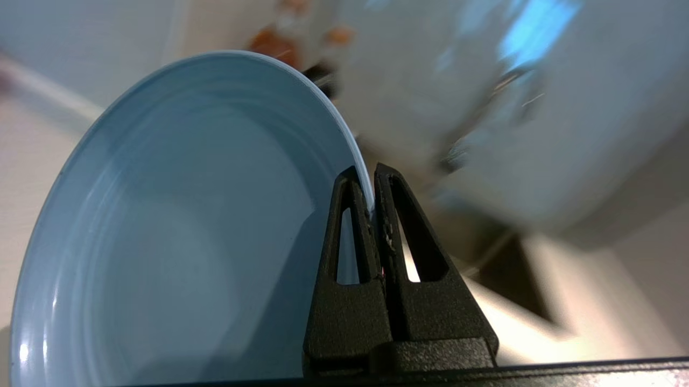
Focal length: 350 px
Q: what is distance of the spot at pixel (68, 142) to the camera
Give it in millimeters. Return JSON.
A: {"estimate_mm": 469}
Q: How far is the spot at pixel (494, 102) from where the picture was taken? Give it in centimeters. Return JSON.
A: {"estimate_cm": 81.3}
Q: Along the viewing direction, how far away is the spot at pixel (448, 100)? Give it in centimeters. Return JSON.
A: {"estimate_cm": 83.0}
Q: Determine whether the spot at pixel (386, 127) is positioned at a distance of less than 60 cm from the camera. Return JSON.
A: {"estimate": false}
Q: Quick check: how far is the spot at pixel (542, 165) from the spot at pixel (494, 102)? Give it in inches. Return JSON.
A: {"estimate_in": 8.3}
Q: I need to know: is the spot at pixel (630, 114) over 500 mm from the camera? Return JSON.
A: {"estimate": true}
